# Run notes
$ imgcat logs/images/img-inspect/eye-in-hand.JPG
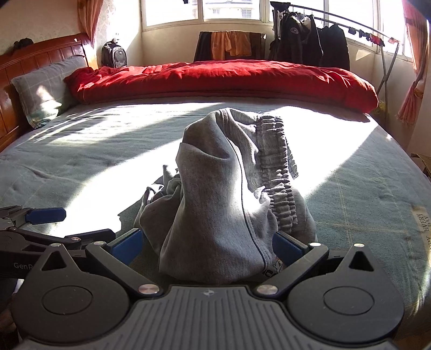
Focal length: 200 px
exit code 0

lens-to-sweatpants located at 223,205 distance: 16 centimeters
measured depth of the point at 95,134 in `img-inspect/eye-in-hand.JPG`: 57 centimeters
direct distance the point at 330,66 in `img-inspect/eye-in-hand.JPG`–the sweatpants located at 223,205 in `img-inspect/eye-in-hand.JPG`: 185 centimeters
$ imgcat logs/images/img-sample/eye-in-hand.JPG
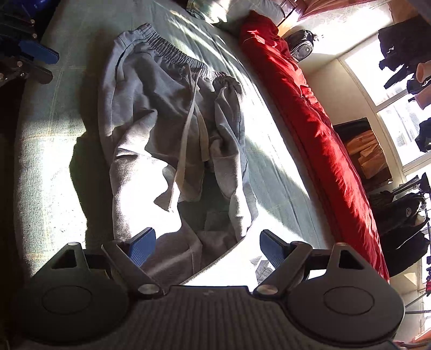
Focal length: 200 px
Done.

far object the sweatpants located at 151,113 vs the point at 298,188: the point at 298,188
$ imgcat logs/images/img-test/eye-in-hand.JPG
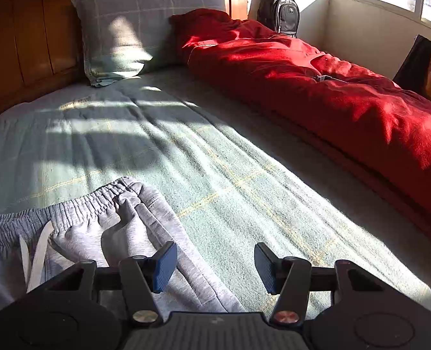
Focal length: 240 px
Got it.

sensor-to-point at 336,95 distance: 41 centimeters
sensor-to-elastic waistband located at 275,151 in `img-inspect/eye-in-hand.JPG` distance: 23 centimeters
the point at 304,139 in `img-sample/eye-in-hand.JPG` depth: 72 centimeters
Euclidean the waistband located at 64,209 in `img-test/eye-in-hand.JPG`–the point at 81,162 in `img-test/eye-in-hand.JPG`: 15 centimeters
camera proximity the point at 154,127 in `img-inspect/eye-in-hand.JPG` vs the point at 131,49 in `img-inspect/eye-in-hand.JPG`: the point at 154,127 in `img-inspect/eye-in-hand.JPG`
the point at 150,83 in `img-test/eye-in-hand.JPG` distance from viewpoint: 71 centimeters
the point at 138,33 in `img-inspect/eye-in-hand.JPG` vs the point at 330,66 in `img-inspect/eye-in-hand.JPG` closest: the point at 330,66 in `img-inspect/eye-in-hand.JPG`
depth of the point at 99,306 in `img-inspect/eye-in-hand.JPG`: 4 centimeters
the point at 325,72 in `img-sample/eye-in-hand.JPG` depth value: 191 centimeters
